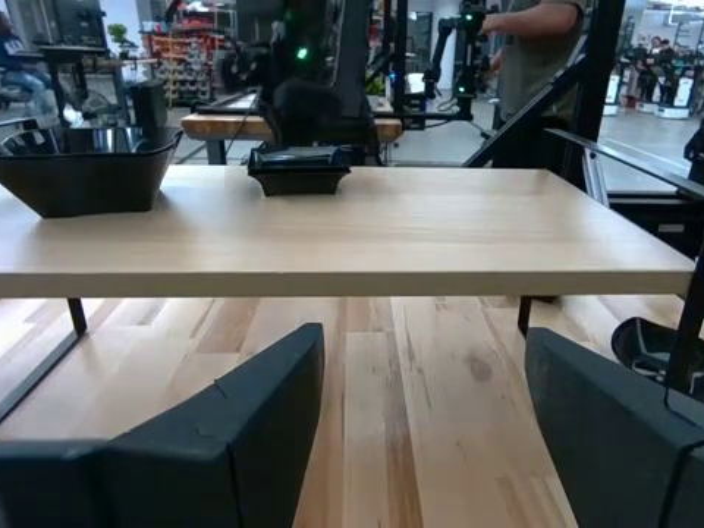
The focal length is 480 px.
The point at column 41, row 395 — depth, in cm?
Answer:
Its depth is about 38 cm.
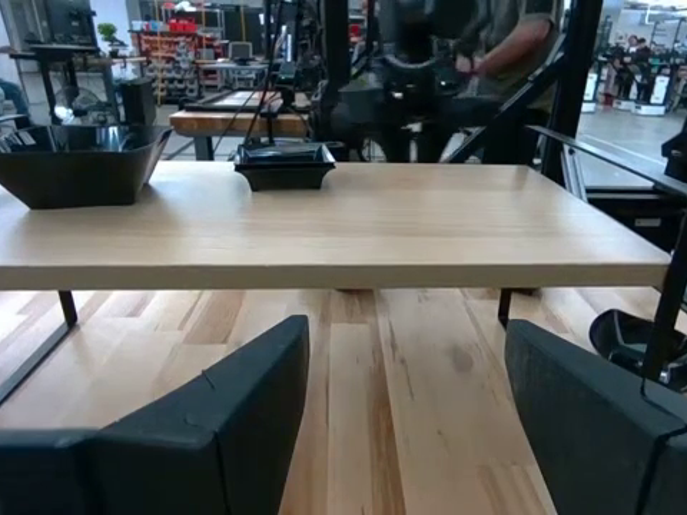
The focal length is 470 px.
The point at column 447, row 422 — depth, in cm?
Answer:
Its depth is about 33 cm.
